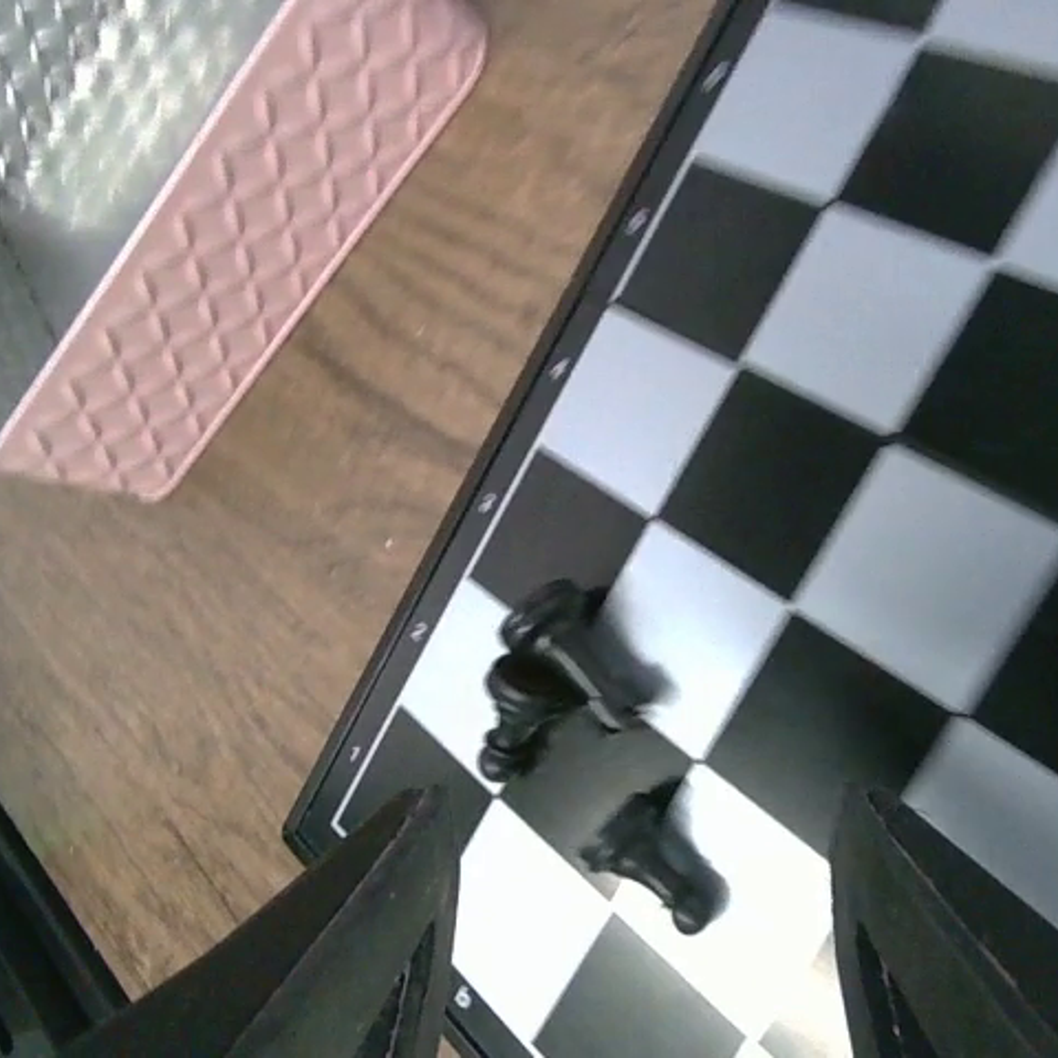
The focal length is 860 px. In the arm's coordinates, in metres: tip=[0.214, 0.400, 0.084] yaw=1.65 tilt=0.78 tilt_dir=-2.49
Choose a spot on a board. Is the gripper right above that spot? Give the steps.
Board: pixel (924, 417)
Going straight down, the gripper lands at: (796, 793)
Error right in the picture ≈ 0.024 m
Error up in the picture ≈ 0.061 m
Picture right, in the arm's axes = (cos(yaw), sin(yaw)) = (cos(1.65), sin(1.65)) = (-0.079, 0.997)
Picture up, in the arm's axes = (-sin(yaw), cos(yaw)) = (-0.997, -0.079)
Move = error right × picture right + error up × picture up = 0.024 × (-0.079, 0.997) + 0.061 × (-0.997, -0.079) = (-0.063, 0.019) m
Target = tip + move = (0.214, 0.400) + (-0.063, 0.019) = (0.151, 0.419) m
Distance to move = √((-0.063)² + 0.019²) = 0.066 m
Lined up (within 0.02 m)? 0.066 ≥ 0.02, so no
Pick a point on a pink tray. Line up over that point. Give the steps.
Pink tray: pixel (82, 225)
Going straight down, the gripper lands at: (796, 793)
Error right in the picture ≈ -0.260 m
Error up in the picture ≈ 0.180 m
Picture right, in the arm's axes = (cos(yaw), sin(yaw)) = (cos(1.65), sin(1.65)) = (-0.079, 0.997)
Picture up, in the arm's axes = (-sin(yaw), cos(yaw)) = (-0.997, -0.079)
Move = error right × picture right + error up × picture up = -0.260 × (-0.079, 0.997) + 0.180 × (-0.997, -0.079) = (-0.159, -0.273) m
Target = tip + move = (0.214, 0.400) + (-0.159, -0.273) = (0.055, 0.127) m
Distance to move = √((-0.159)² + (-0.273)²) = 0.316 m
Lined up already (within 0.02 m)? 0.316 ≥ 0.02, so no
